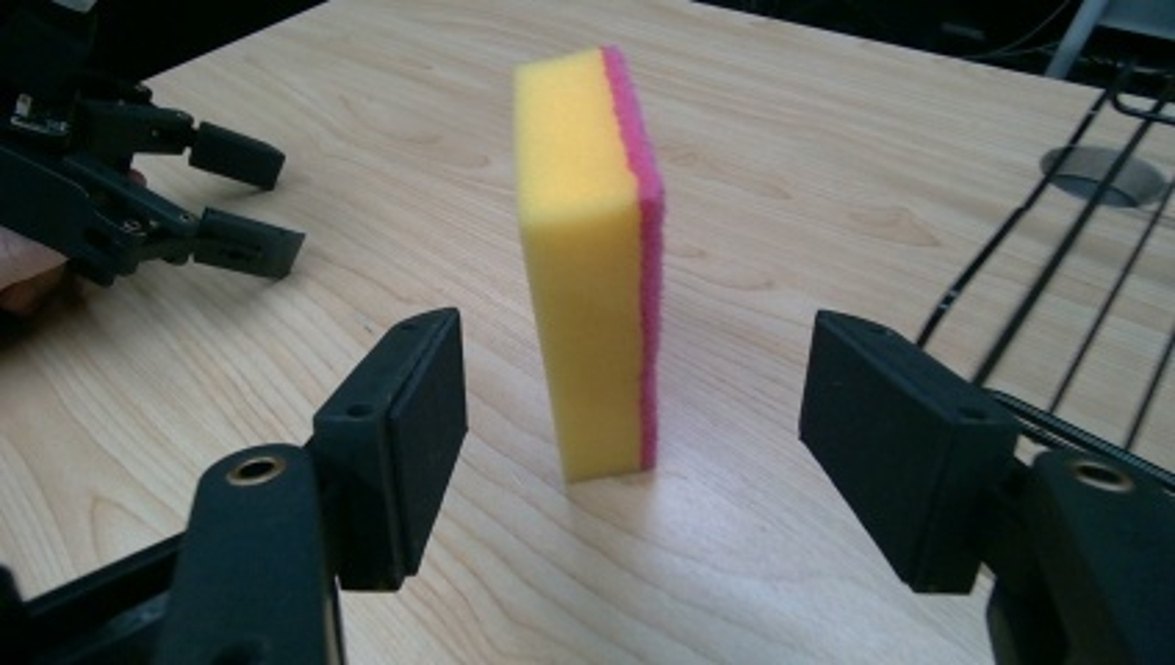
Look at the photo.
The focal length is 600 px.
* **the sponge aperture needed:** 0.028 meters.
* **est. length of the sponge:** 0.121 meters.
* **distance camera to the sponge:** 0.120 meters.
